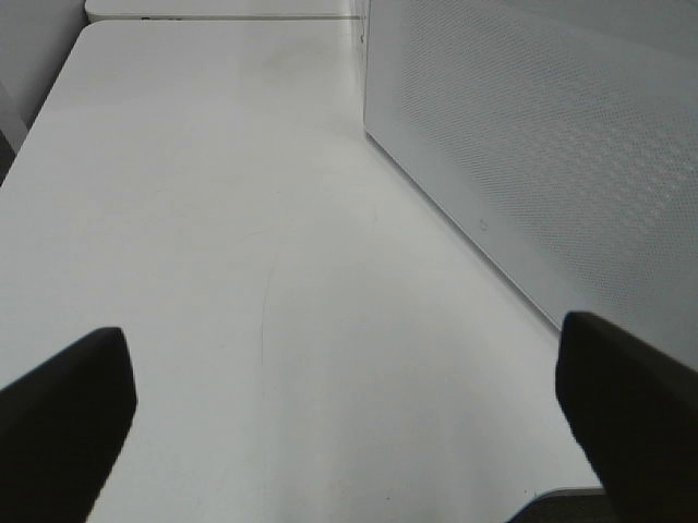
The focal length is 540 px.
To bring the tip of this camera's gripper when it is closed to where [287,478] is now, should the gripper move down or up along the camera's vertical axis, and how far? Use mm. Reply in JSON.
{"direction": "down", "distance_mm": 120}

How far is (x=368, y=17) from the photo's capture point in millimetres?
467

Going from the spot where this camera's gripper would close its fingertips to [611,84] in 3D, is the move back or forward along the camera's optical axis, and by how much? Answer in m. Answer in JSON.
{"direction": "forward", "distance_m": 0.166}

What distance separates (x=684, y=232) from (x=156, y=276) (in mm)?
367

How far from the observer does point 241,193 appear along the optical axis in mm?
502

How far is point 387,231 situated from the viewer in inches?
18.60

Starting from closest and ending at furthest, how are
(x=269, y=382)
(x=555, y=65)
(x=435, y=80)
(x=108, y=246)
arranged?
1. (x=555, y=65)
2. (x=269, y=382)
3. (x=435, y=80)
4. (x=108, y=246)

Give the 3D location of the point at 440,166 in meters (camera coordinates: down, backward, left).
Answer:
(-0.061, -0.455, -0.079)

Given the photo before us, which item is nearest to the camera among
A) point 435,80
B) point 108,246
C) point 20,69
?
point 435,80

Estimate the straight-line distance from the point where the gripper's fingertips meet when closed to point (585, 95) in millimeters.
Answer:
253

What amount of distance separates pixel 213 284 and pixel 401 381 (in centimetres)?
16.9

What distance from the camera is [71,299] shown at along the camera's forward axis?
425 millimetres

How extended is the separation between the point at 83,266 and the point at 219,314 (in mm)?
126

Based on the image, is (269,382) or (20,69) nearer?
(269,382)

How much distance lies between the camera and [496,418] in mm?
366

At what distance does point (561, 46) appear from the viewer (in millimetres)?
305

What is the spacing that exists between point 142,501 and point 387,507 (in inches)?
5.87

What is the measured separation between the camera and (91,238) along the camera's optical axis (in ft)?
1.527

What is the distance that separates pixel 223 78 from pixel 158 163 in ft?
0.492

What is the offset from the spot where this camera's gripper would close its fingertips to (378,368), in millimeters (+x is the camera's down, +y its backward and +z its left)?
(63, -268, -23)

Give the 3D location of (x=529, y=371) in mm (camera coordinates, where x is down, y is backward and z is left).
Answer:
(96, -389, -131)

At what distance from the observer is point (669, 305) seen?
306 mm

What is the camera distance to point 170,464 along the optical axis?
1.131 feet

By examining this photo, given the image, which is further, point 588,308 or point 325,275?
point 325,275

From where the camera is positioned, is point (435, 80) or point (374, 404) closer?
point (374, 404)

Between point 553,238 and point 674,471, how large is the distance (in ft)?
0.987

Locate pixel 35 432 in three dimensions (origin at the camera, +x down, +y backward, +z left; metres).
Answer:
(0.031, -0.086, 0.049)
